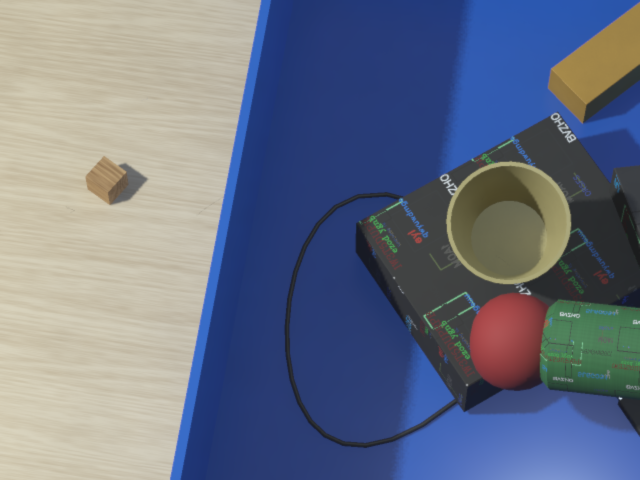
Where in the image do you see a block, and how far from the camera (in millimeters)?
[107, 180], 2054 millimeters

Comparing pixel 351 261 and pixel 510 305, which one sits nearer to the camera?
pixel 510 305

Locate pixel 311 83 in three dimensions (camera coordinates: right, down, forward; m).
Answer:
(-0.007, -0.128, 2.114)

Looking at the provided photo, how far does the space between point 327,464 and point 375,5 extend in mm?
405

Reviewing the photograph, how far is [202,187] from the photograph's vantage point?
2078mm

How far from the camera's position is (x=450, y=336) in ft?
6.419

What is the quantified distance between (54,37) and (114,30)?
0.163ft

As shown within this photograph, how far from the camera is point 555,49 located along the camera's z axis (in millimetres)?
2127

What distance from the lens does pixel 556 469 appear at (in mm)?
1974

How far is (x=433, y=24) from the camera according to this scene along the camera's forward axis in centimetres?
213.7

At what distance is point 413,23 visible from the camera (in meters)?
2.137

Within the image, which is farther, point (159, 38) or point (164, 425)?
point (159, 38)

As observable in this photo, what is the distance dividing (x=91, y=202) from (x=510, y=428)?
38.2 centimetres

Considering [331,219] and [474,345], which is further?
[331,219]

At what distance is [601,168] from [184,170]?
1.100ft

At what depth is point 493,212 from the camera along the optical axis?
77.97 inches

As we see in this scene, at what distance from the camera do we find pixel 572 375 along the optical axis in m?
1.834

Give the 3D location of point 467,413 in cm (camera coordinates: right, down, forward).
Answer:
(11.4, 13.4, 199.3)
